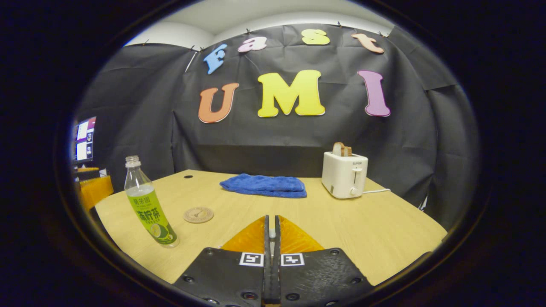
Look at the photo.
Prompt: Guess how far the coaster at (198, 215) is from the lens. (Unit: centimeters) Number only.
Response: 31.3

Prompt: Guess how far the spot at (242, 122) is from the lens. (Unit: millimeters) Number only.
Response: 751

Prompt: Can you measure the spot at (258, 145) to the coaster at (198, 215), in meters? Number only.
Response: 0.512

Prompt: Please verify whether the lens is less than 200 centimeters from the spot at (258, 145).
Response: Yes

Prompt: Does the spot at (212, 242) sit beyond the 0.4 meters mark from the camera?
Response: No

